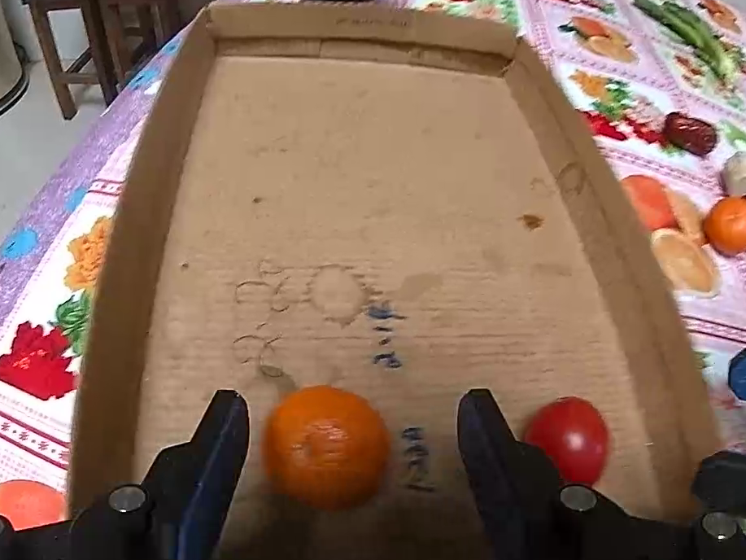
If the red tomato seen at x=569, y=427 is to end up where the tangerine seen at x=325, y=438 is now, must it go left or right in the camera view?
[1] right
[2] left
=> 2
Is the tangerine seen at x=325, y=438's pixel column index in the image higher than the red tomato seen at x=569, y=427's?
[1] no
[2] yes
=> 1
